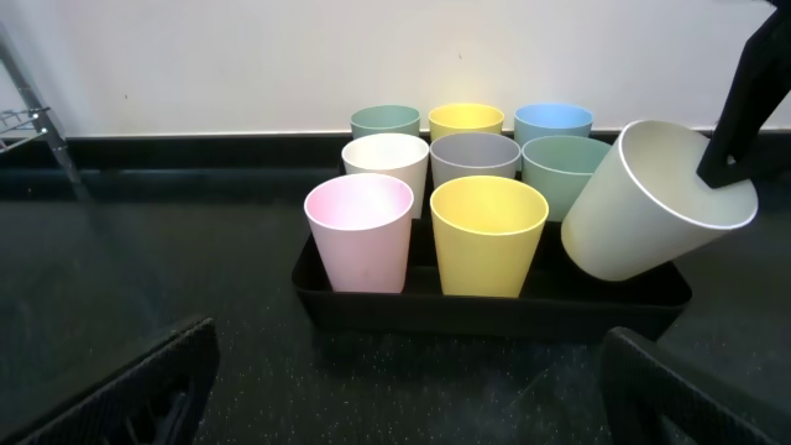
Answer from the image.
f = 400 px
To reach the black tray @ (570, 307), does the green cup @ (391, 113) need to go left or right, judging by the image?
Right
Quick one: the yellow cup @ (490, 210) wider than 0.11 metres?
No
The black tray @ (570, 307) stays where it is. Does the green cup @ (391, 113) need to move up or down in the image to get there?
Down
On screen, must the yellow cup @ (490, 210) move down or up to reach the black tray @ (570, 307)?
Down
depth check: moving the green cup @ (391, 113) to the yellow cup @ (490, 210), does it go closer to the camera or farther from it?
Closer
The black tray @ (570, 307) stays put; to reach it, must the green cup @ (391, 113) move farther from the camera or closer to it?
Closer
